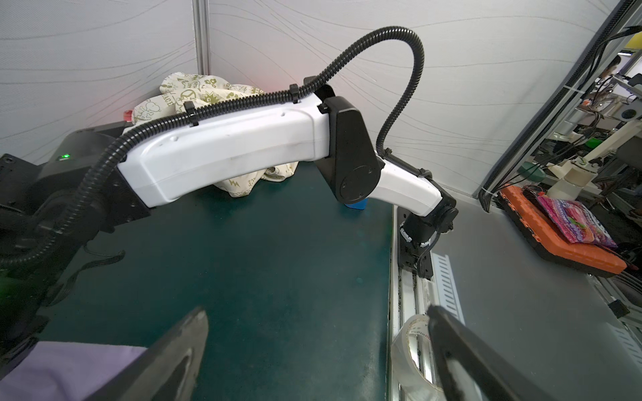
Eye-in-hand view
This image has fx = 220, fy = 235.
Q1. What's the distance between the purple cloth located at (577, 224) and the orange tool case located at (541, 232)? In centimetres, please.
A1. 8.9 centimetres

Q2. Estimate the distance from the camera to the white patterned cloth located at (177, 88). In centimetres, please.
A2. 53.2 centimetres

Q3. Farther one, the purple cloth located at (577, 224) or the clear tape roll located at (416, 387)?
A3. the purple cloth

